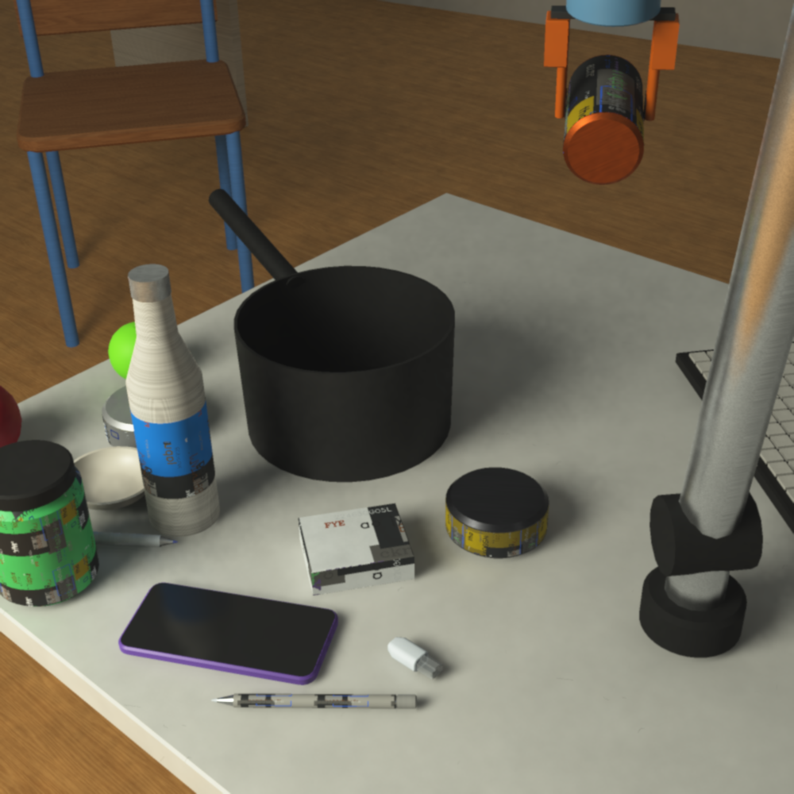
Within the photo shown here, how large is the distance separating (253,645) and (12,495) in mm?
207

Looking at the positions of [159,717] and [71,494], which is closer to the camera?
[159,717]

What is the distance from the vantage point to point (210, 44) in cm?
254.2

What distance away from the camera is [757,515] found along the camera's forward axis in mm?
796

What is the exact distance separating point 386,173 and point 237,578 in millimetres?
2410

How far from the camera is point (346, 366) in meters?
1.181

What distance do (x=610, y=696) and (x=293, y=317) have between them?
500mm

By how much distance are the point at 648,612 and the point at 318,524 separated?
269 millimetres

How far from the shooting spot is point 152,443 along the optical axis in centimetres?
91.5

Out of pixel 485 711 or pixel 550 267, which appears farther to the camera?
pixel 550 267

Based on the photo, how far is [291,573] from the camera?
92.5 cm

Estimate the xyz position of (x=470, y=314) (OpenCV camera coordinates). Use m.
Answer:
(0.081, -0.092, 1.277)

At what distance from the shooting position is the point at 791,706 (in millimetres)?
801

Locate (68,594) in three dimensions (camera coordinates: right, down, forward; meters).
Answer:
(-0.254, 0.153, 0.895)

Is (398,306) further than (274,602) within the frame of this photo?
Yes

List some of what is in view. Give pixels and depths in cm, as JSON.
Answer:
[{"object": "can", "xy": [496, 512], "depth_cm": 93.0}, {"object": "jar", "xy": [43, 526], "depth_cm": 85.3}]

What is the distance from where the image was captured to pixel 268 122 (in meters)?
3.563

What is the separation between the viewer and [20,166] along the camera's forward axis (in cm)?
329.8
